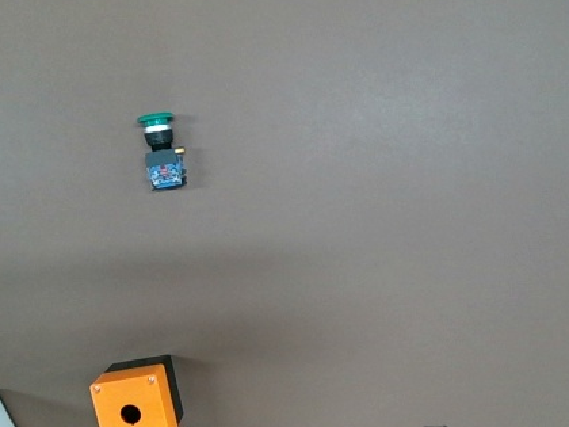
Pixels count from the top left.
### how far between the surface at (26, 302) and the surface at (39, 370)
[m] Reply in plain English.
Straight-line distance, the surface at (26, 302) to the surface at (39, 370): 0.082 metres.

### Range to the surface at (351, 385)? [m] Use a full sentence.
The estimated depth of the surface at (351, 385) from the camera is 0.597 metres.

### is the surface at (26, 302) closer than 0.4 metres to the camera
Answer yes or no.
no

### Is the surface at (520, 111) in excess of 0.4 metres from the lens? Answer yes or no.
yes

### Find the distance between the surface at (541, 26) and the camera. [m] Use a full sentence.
The surface at (541, 26) has a depth from the camera of 0.552 metres.

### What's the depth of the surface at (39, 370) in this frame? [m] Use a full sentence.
The z-distance from the camera to the surface at (39, 370) is 0.610 metres.

